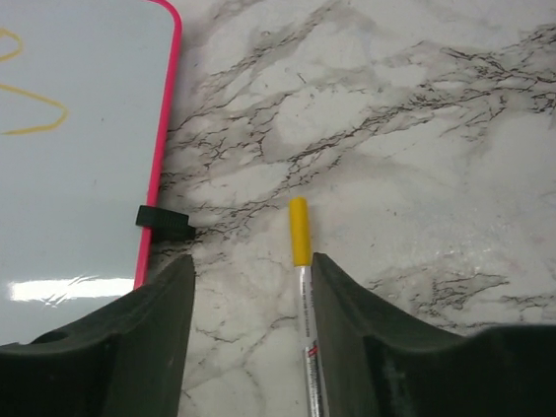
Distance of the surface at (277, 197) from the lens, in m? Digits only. 0.260
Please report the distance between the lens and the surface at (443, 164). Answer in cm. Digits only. 24.1
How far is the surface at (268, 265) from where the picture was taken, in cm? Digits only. 24.8
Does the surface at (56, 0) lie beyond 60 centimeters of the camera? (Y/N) N
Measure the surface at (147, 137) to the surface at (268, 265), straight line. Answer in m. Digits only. 0.118
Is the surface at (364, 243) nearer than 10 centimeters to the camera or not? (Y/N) N
